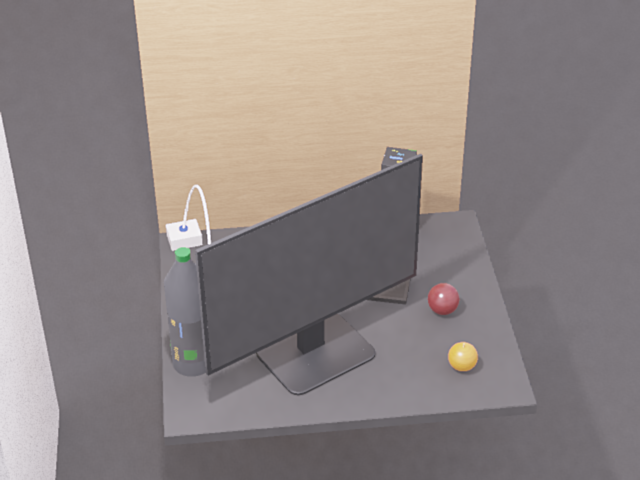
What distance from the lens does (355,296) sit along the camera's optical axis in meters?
2.771

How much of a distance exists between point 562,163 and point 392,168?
1853mm

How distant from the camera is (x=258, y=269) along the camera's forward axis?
2543 millimetres

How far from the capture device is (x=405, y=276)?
9.306 feet

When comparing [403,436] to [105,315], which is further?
[105,315]

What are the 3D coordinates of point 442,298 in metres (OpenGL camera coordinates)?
(0.269, -0.128, -2.853)

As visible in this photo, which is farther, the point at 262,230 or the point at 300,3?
the point at 300,3

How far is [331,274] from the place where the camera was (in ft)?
8.804

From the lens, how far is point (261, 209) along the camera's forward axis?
11.074 ft

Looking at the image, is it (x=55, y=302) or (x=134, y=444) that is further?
(x=55, y=302)

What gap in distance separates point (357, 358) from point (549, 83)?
2230mm

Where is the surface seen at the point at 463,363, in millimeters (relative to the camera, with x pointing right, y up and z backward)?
(302, -260, -2731)

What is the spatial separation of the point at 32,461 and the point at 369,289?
0.878m

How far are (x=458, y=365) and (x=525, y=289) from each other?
1176 mm

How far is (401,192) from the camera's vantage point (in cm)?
267.2

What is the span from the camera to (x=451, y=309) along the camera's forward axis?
9.400 ft

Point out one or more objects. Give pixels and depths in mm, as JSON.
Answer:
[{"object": "bottle", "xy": [184, 315], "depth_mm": 2644}, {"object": "ball", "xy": [443, 299], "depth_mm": 2853}]

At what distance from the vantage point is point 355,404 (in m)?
2.694
